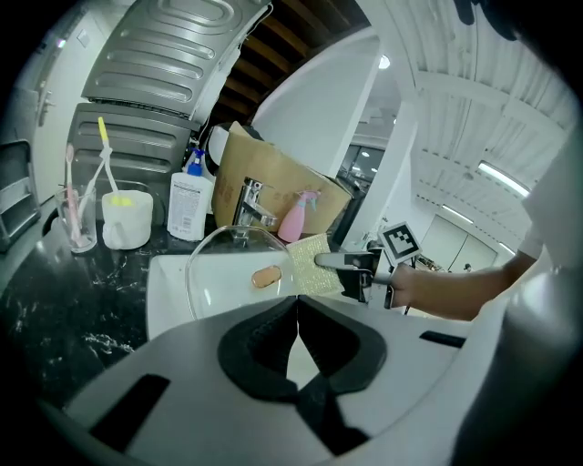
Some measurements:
Operator: What depth does the camera see the spot at (207,197) at in inches? A rough figure will do.
Robot: 10 in.
Operator: What depth does the camera see the spot at (219,303) at in inches? A rough figure will do.
Robot: 9 in.
Operator: What depth does the camera see the spot at (267,264) at in inches? A rough figure will do.
Robot: 15 in.
Operator: What depth does the camera see the spot at (226,236) at in inches? A rough figure will do.
Robot: 14 in.
